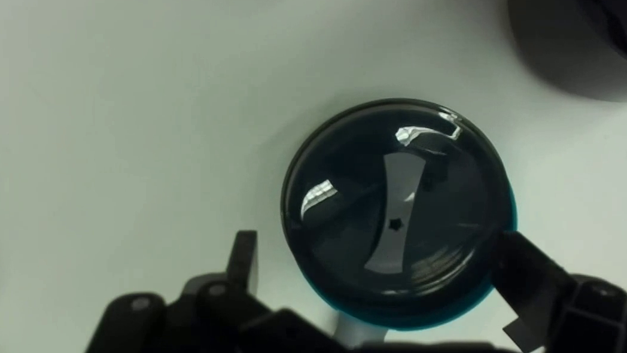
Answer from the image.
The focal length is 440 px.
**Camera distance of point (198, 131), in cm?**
26.2

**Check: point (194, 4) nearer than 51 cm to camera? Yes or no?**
yes

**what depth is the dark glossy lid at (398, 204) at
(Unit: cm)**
22.4

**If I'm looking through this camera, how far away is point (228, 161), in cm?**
26.1

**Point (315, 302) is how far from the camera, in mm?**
262

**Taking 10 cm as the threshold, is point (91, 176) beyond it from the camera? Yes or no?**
yes

